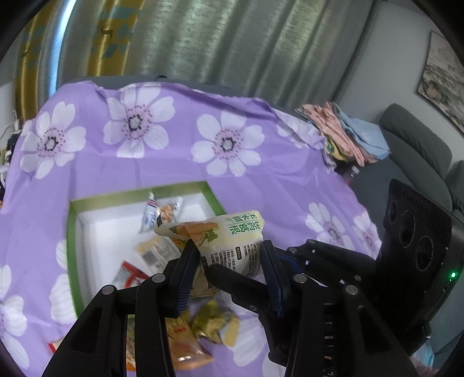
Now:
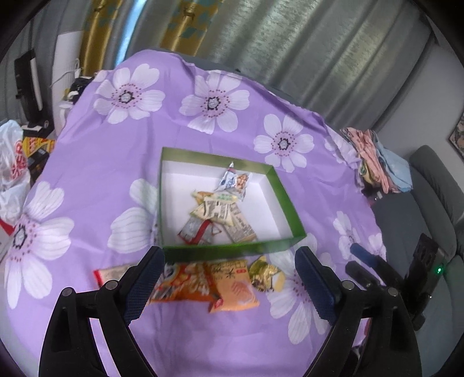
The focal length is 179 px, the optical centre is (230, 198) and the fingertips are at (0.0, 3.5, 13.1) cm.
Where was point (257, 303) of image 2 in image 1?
[210, 359]
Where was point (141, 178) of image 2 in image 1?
[65, 238]
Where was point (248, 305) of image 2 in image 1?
[200, 363]
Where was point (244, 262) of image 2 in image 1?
[183, 318]
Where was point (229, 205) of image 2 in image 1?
[157, 247]
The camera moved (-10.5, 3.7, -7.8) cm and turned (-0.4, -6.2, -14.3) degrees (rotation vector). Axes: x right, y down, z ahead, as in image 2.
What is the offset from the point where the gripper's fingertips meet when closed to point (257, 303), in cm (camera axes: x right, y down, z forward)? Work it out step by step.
In image 1: (210, 359)
Lens distortion: too large to triangulate
Depth by eye ≈ 25.2 cm
Right of the camera ≈ 4.4 cm
Down from the camera ≈ 17.0 cm
From the fingertips = (right, down, depth) − fingertips = (4.4, 17.0, 25.2) − (0.0, 3.5, 13.1) = (4.4, 13.5, 12.1) cm
If I closed now, would that point be between the fingertips? no
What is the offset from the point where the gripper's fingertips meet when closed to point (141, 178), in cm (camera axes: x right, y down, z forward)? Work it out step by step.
In image 1: (65, 238)
Lens distortion: too large to triangulate
Depth by eye ≈ 31.6 cm
Right of the camera ≈ -17.2 cm
Down from the camera ≈ -3.9 cm
From the fingertips = (right, down, depth) − fingertips = (-17.2, -3.9, 31.6) − (0.0, 3.5, 13.1) = (-17.2, -7.4, 18.5) cm
If I closed now, would that point be between the fingertips? no
